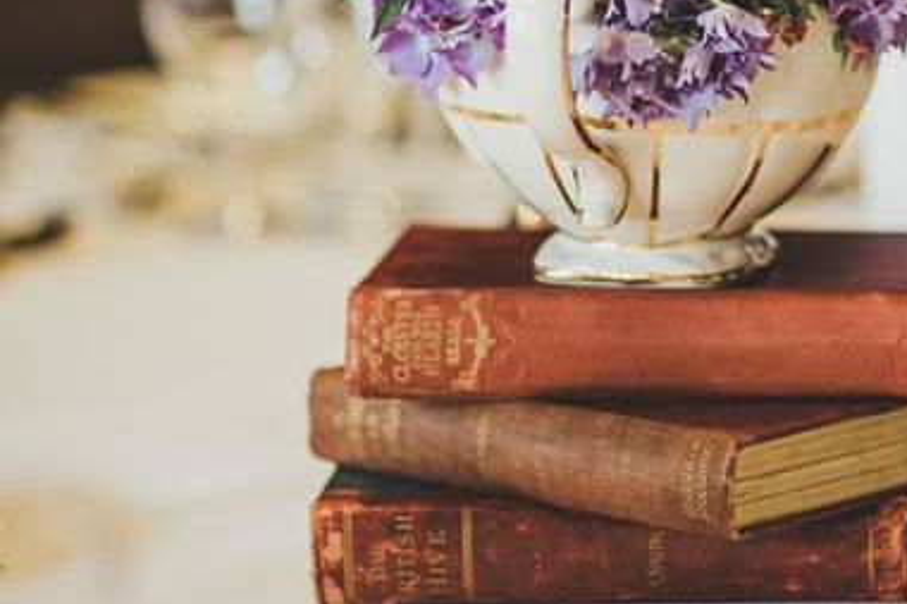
Which is closer to where the photo was taken from, the teacup vase at (650,163) or the drinking glass at (225,41)? teacup vase
distance camera the brown hardcover book at (657,450)
(Unit: inches) 45.7
